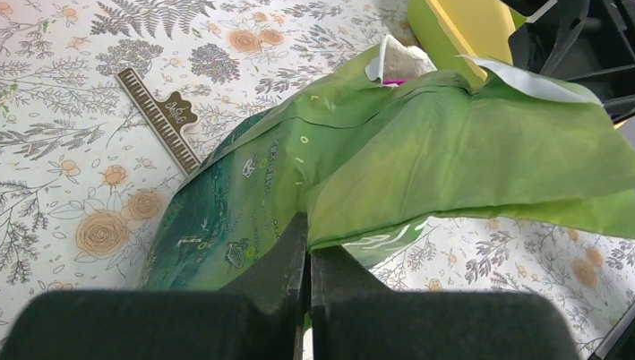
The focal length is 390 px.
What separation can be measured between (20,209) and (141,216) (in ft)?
0.297

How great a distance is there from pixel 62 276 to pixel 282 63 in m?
0.333

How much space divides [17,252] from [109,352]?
1.113 ft

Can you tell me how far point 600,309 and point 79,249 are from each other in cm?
57.9

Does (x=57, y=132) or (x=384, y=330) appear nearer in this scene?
(x=384, y=330)

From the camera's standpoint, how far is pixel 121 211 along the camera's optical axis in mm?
332

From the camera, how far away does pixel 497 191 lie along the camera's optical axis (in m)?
0.100

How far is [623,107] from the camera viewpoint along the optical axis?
23.7cm

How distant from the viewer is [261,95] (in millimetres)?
451

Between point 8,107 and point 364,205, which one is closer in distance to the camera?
point 364,205

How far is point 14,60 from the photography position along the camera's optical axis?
362 mm

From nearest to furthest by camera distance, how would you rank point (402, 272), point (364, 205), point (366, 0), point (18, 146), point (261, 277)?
point (261, 277), point (364, 205), point (18, 146), point (402, 272), point (366, 0)

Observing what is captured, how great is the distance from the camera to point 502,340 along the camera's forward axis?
3.1cm

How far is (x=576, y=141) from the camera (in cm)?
10.6

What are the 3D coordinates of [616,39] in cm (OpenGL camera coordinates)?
(19.6, 9.2, -24.7)

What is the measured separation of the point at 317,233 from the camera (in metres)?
0.105

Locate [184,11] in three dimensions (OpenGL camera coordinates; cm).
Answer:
(-16.5, 21.1, -47.2)

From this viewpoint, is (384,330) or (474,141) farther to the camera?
(474,141)

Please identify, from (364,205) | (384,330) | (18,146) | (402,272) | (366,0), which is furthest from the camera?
(366,0)

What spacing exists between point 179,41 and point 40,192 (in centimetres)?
22.7

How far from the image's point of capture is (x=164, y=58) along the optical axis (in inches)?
16.79

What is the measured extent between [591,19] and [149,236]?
37.2 cm

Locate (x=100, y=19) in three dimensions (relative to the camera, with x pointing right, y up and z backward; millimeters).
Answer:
(-243, 180, -422)
